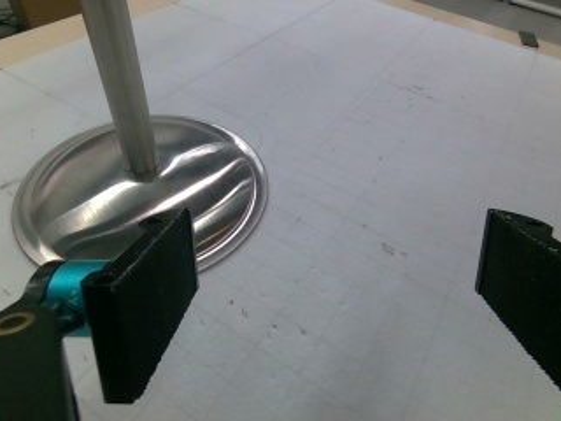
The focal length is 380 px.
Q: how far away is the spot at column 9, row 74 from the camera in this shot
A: 32.0 centimeters
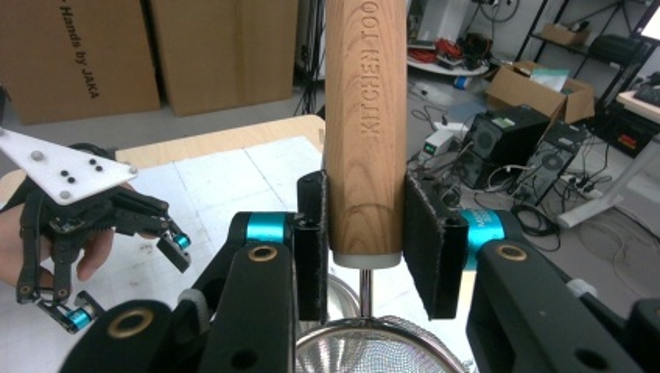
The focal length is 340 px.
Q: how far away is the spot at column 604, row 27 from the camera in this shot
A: 259.9 centimeters
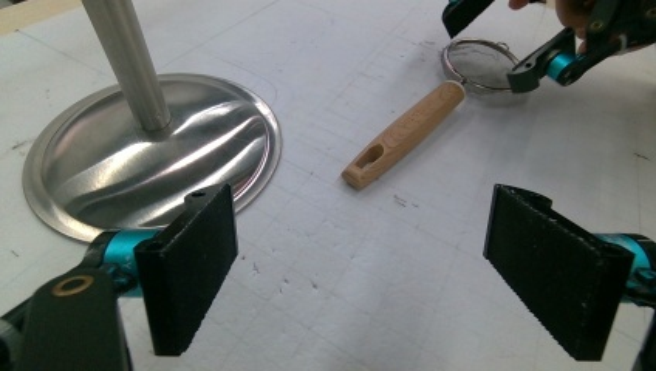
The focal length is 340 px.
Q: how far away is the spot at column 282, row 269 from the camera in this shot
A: 17.0 centimeters
